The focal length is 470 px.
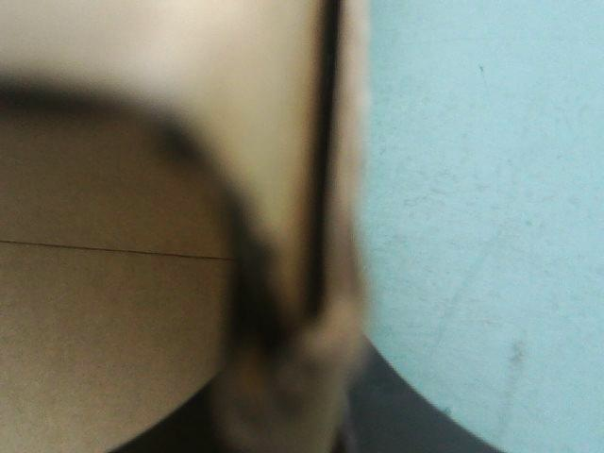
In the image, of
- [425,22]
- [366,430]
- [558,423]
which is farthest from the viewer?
[425,22]

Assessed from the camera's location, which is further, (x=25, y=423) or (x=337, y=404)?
(x=25, y=423)

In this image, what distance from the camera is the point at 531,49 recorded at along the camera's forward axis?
24.8cm

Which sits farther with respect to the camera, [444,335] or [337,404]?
[444,335]

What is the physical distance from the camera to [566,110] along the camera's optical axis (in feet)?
0.76

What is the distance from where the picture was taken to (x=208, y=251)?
228 mm

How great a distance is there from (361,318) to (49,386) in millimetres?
142

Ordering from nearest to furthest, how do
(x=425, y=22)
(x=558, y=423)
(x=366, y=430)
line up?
(x=366, y=430), (x=558, y=423), (x=425, y=22)

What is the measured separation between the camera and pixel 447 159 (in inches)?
9.14

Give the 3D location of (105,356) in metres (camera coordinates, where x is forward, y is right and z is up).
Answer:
(0.211, -0.088, -0.068)

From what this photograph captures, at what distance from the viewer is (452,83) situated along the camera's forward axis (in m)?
0.25

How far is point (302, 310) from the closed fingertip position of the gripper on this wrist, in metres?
0.10

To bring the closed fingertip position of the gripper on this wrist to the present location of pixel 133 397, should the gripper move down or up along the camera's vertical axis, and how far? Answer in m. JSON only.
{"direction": "down", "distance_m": 0.051}

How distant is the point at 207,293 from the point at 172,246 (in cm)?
3.0

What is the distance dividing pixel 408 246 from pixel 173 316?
11.4cm

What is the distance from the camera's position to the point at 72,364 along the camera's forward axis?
0.694ft

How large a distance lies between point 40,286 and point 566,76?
28.0cm

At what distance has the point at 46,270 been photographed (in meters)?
0.23

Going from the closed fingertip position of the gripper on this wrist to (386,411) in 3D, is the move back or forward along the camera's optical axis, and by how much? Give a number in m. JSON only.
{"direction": "back", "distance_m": 0.052}

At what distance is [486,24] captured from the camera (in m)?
0.26

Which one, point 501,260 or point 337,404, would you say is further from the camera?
point 501,260

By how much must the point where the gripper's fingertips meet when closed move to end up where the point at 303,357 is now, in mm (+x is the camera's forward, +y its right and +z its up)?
(86, 0, -36)

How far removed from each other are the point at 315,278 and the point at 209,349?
0.06m

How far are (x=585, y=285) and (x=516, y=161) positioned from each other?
2.50 inches

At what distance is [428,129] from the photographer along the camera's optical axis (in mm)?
239

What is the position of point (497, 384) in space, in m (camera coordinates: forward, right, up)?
(0.195, 0.082, -0.075)

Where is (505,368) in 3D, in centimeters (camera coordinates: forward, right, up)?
(19.7, 8.6, -6.9)
